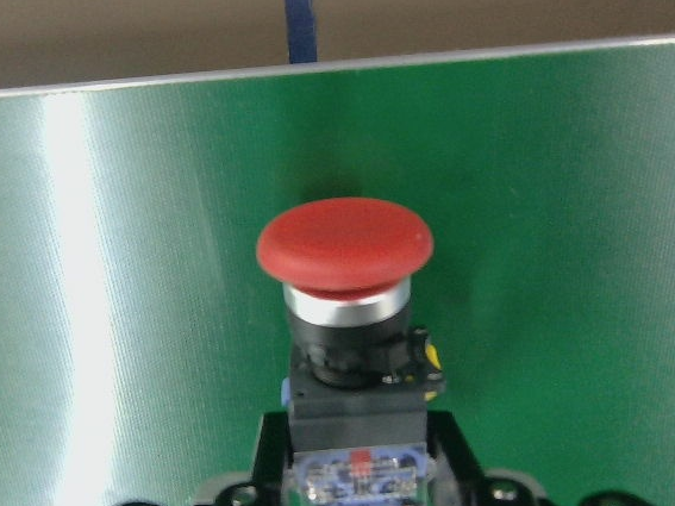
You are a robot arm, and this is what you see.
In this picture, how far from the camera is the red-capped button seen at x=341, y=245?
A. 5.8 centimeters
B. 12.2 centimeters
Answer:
B
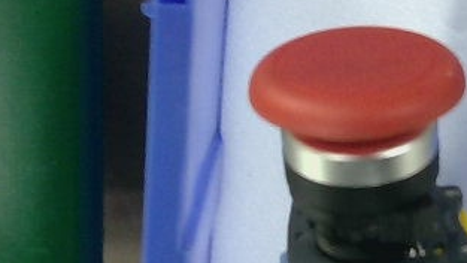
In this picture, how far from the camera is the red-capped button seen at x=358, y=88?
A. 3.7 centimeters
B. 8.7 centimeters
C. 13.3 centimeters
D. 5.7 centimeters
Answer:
C
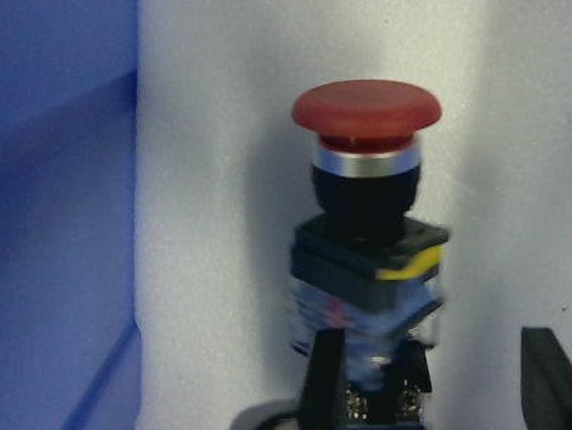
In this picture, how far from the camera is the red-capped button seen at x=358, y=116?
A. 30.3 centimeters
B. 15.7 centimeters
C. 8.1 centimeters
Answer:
B
